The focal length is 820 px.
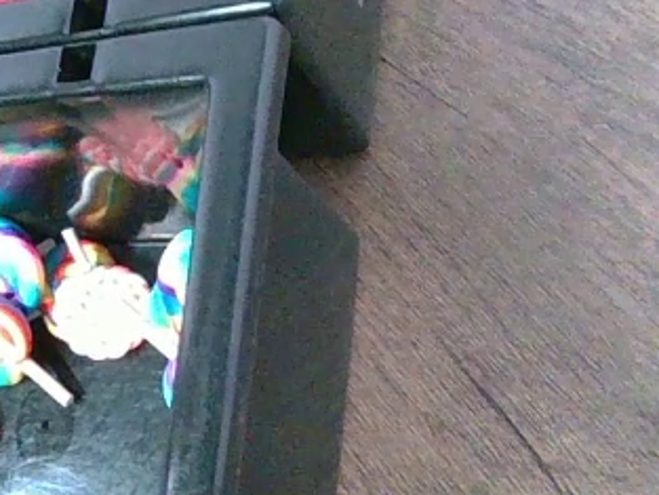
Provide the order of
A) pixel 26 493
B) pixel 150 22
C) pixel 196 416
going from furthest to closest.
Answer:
pixel 26 493 > pixel 150 22 > pixel 196 416

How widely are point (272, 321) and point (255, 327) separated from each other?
0.02 meters

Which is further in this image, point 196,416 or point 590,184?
point 590,184

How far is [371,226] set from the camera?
193 millimetres

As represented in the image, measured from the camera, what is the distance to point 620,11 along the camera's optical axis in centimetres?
19.0

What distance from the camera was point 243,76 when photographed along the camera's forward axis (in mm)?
120

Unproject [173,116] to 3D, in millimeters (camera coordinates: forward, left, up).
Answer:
(134, 26, 21)

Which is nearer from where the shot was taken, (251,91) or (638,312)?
(251,91)

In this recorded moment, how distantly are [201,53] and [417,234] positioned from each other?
0.08 metres

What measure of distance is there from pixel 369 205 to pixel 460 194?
0.02 meters

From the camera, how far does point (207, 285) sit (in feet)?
0.37

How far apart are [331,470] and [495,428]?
0.03 meters

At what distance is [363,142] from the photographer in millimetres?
192

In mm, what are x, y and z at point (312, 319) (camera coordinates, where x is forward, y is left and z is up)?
(156, 3, -14)

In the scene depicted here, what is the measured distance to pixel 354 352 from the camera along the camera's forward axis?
186 mm

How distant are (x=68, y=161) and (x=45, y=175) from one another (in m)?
0.01

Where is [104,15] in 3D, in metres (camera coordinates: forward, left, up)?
(0.137, 0.038, 0.039)

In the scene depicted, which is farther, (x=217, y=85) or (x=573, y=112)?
(x=573, y=112)

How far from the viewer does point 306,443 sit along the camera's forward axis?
153 mm

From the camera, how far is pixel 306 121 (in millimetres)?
174

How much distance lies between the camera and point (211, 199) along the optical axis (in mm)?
116

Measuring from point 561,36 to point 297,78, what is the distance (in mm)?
72

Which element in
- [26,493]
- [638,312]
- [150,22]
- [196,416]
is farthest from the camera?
[26,493]
